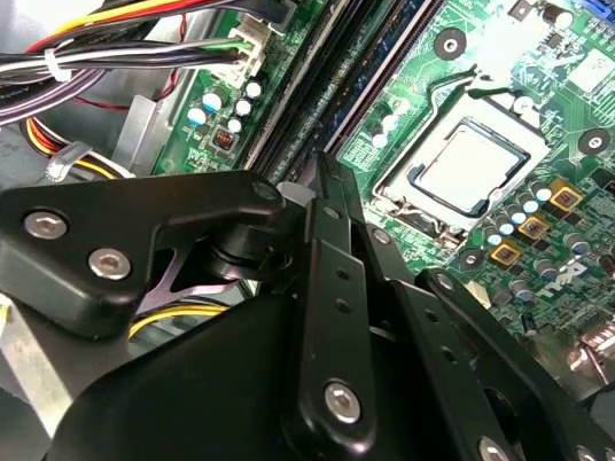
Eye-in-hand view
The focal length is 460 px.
Query: Is the spot at (538, 351) less than 60 cm out from the lens?
1. Yes 2. No
Result: 1
Query: Please give distance of the spot at (428, 52) from the spot at (194, 215).
1. 8.3 cm 2. 12.3 cm
Result: 2
Query: Find which of the spot at (600, 70) and the spot at (124, 40) lies farther from the camera.
1. the spot at (600, 70) 2. the spot at (124, 40)
Result: 1
Query: I want to know how far the spot at (194, 215) is from the camera.
1. 9.6 cm 2. 20.9 cm 3. 4.4 cm
Result: 1
Query: distance from camera to the spot at (518, 400)?
1. 16.7 cm 2. 9.9 cm
Result: 2
Query: Can you measure the spot at (538, 351) to the spot at (600, 70)?
1. 10.6 cm 2. 20.8 cm 3. 14.8 cm 4. 29.3 cm
Result: 3
Query: What's the z-distance of the spot at (109, 342) from the camera?
1. 3.4 cm 2. 1.6 cm 3. 0.7 cm 4. 7.3 cm
Result: 4
Query: I'd like the distance from the camera to the spot at (428, 52).
1. 6.2 cm 2. 3.7 cm 3. 10.3 cm 4. 17.2 cm
Result: 4
